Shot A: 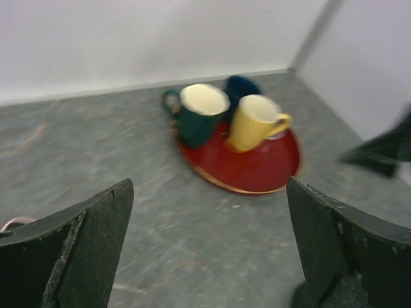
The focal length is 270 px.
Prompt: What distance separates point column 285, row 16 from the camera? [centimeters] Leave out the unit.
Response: 73.8

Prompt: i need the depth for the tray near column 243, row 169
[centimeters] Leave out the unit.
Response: 55.5

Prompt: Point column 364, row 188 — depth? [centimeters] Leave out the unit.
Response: 62.9

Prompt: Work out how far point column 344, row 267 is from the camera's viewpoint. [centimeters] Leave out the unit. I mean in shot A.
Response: 8.4

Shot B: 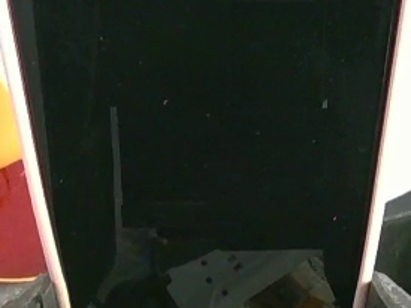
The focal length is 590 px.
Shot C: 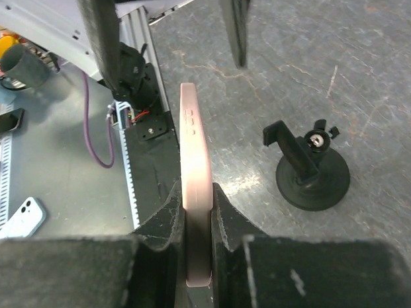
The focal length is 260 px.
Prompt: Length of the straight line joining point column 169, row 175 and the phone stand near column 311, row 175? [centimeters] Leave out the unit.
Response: 31.5

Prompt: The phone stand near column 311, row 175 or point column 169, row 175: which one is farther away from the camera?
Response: point column 169, row 175

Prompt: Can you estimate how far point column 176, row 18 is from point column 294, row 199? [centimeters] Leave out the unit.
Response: 52.8

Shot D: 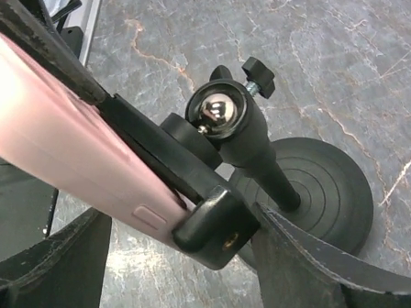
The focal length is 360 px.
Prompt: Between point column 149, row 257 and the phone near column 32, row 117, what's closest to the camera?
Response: phone near column 32, row 117

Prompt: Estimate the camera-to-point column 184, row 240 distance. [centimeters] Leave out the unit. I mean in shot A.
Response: 43.0

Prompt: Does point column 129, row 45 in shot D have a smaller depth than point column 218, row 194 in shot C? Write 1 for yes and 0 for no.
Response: 0

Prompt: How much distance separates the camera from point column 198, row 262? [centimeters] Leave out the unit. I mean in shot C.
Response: 10.3

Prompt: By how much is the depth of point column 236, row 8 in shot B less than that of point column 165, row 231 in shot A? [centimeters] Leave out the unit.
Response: 32.2

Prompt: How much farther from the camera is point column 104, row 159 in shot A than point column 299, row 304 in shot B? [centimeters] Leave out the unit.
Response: 34.8

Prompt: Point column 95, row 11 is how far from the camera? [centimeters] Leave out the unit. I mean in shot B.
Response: 11.0

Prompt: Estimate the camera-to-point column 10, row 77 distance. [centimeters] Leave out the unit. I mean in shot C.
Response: 68.3

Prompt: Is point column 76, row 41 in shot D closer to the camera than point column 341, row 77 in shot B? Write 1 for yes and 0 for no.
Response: 0

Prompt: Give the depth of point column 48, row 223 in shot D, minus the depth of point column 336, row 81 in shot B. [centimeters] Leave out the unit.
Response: 22.0

